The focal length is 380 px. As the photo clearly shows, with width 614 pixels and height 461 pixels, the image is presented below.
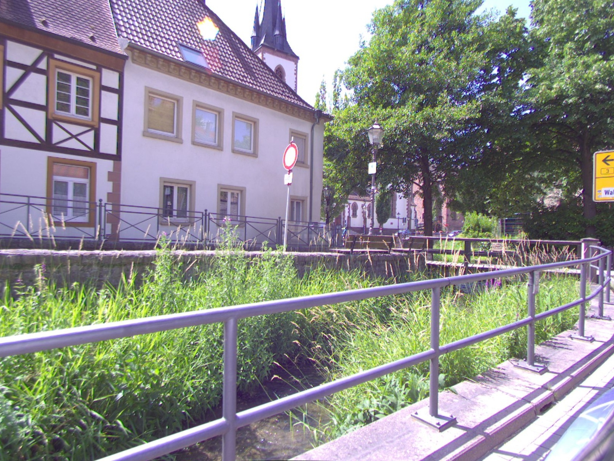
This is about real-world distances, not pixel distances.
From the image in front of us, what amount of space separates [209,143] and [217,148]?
13.3 inches

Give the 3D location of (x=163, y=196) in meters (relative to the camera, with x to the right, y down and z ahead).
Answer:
(-5.12, -1.17, 13.31)

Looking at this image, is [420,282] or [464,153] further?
[464,153]

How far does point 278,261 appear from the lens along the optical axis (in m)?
6.34

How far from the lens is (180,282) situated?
5.94m

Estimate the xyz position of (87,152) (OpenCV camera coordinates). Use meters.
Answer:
(-6.62, -2.26, 11.12)

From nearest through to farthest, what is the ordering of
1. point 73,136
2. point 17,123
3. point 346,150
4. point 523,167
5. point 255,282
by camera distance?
point 255,282, point 17,123, point 73,136, point 346,150, point 523,167

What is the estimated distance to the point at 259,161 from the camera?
16.0 m

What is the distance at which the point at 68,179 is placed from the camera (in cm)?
1093

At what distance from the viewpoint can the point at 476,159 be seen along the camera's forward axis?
2202 cm

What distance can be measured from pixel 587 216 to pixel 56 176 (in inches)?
876

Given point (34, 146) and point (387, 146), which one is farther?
point (387, 146)

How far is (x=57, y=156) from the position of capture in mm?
10554

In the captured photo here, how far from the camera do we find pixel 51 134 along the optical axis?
1041 cm

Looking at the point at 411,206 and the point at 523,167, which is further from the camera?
the point at 411,206

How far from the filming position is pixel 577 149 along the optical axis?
19.3m

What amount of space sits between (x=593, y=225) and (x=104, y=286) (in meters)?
21.4

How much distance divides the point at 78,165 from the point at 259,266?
8.34m

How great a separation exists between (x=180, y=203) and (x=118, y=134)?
3.11 metres

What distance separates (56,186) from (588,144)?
22502mm

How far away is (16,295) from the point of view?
4.55 meters

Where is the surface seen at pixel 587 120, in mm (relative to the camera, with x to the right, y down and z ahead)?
(12454, -4710, 17630)

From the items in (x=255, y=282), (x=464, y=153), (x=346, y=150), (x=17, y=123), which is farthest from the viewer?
(x=464, y=153)
